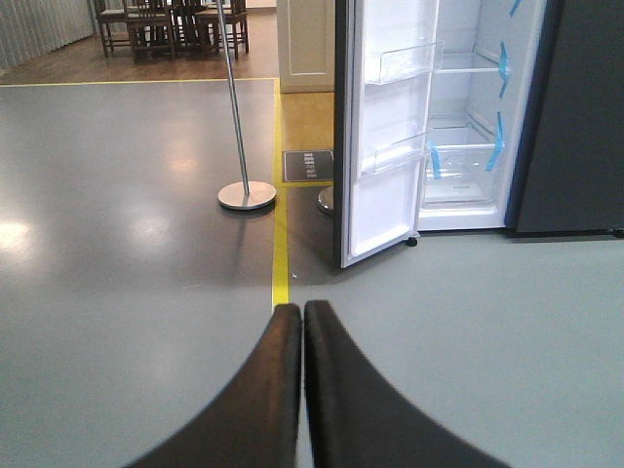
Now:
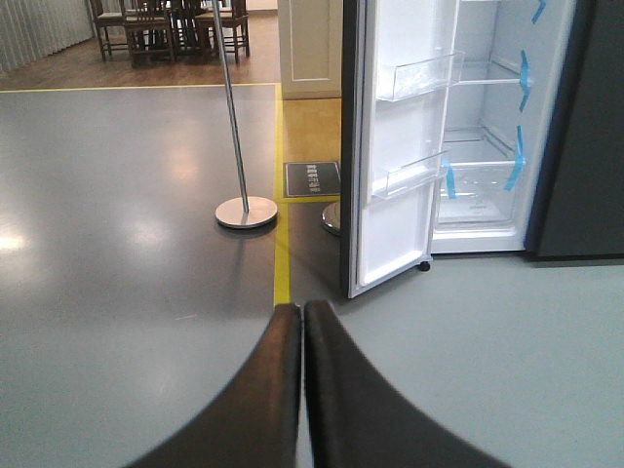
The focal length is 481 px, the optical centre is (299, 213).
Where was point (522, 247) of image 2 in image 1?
[502, 224]
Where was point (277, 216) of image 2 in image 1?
[276, 199]
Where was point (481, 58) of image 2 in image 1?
[465, 50]
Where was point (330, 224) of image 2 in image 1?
[325, 206]
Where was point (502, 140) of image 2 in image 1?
[484, 126]
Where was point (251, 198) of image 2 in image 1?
[251, 182]
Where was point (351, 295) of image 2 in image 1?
[343, 265]
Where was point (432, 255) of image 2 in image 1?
[419, 232]
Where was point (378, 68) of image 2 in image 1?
[367, 55]
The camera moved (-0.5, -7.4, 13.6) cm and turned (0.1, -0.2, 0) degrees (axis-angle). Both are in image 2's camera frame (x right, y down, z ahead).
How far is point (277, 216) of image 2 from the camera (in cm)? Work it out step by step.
Match in image 1: (276, 199)
Lens distortion: small
Corrected for the turn = (276, 199) rotated by (-0.1, 0.2, 0) degrees = (278, 200)
Disparity in y = 200 − 216 = -16 px
Pixels from centre = 200 − 213 = -13 px
Depth = (focal length × move down − pixels from centre × move ahead) ÷ disparity = (481 × (-7.4) − (-13) × 13.6) ÷ (-16) = (-3559.4 − (-176.8)) ÷ (-16) = -3382.6 ÷ (-16) = 211.4 cm
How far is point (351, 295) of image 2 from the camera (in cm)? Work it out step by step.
Match in image 1: (343, 265)
Lens distortion: small
Corrected for the turn = (343, 265) rotated by (-0.1, 0.2, 0) degrees = (345, 266)
Disparity in y = 266 − 295 = -29 px
Pixels from centre = 266 − 213 = 53 px
Depth = (focal length × move down − pixels from centre × move ahead) ÷ disparity = (481 × (-7.4) − 53 × 13.6) ÷ (-29) = (-3559.4 − 720.8) ÷ (-29) = -4280.2 ÷ (-29) = 147.6 cm
